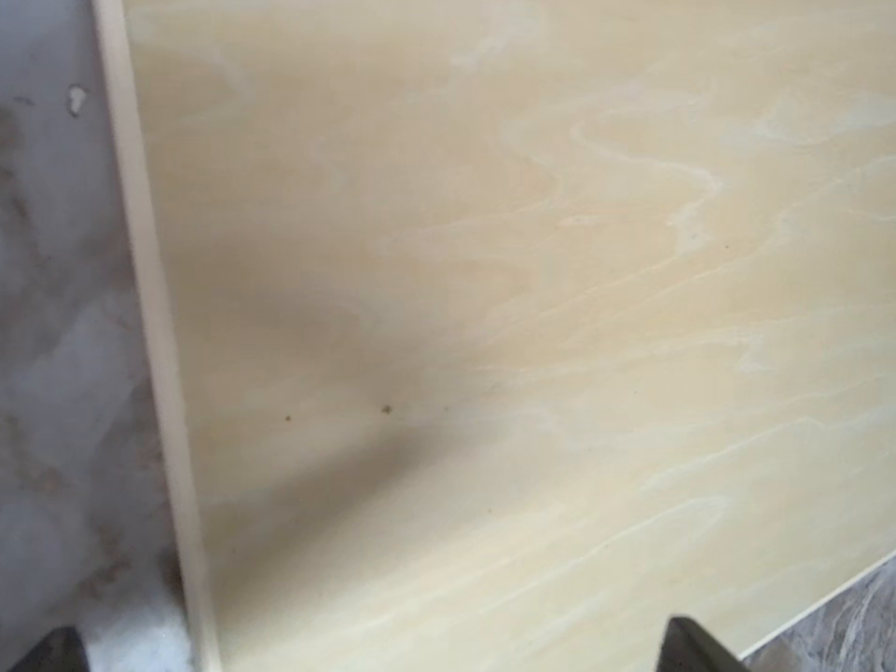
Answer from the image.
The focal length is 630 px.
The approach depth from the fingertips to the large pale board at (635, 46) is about 0.080 m.
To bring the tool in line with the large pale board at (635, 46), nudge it right.
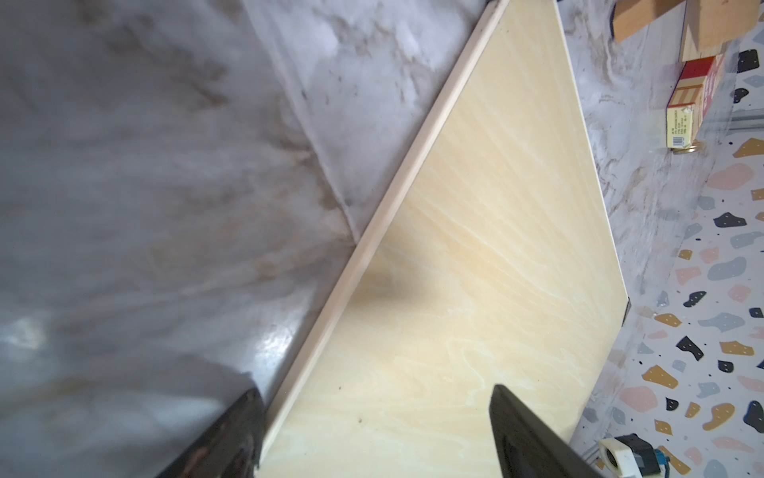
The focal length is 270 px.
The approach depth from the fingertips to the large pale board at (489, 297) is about 0.071 m.
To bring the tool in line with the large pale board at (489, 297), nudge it right.
